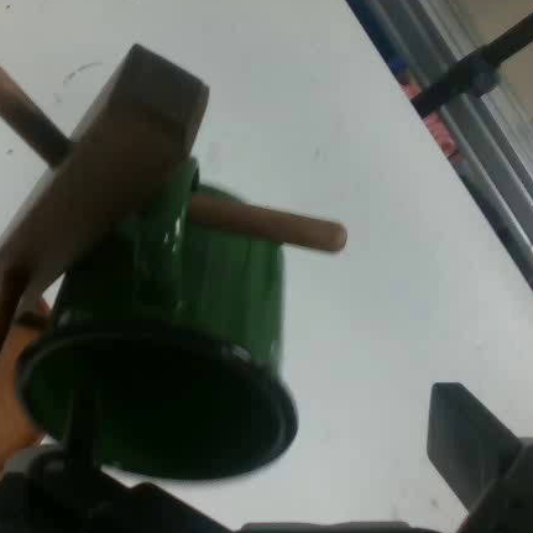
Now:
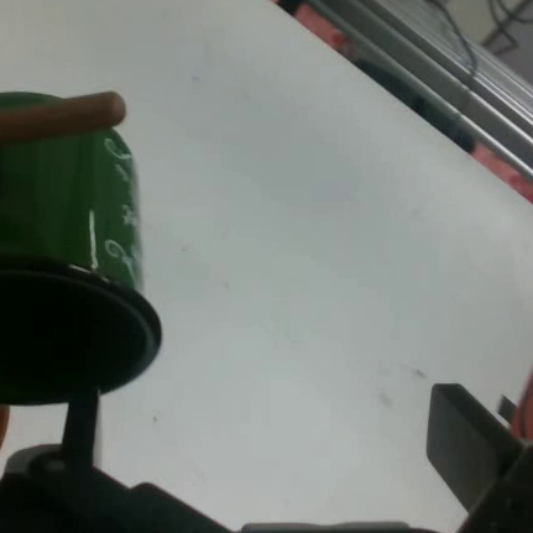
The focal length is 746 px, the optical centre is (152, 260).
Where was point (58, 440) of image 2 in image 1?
hidden
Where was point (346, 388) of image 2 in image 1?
[364, 498]
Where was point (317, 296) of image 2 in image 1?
[364, 399]
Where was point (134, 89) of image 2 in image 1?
[253, 147]
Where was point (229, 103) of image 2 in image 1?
[340, 186]
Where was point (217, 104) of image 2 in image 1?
[328, 183]
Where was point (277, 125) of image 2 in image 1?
[378, 222]
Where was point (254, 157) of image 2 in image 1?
[347, 245]
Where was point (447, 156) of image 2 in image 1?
[524, 305]
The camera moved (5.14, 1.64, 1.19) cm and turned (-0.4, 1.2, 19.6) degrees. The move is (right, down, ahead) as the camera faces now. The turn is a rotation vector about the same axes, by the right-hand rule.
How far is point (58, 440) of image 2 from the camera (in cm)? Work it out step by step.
Same point in image 1: hidden, so can't triangulate
Depth by eye ≈ 46.0 cm
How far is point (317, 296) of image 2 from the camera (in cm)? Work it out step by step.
Same point in image 1: (364, 399)
Lens distortion: small
Corrected for the turn = (364, 399) rotated by (0.4, -1.2, -19.6) degrees = (380, 317)
Parallax in x = 380 − 317 = 63 px
Pixels from centre = 380 − 152 = 228 px
Depth = (focal length × move right − pixels from centre × move ahead) ÷ parallax = (746 × 5.14 − 228 × 1.19) ÷ 63 = (3834.44 − 271.32) ÷ 63 = 3563.12 ÷ 63 = 56.6 cm
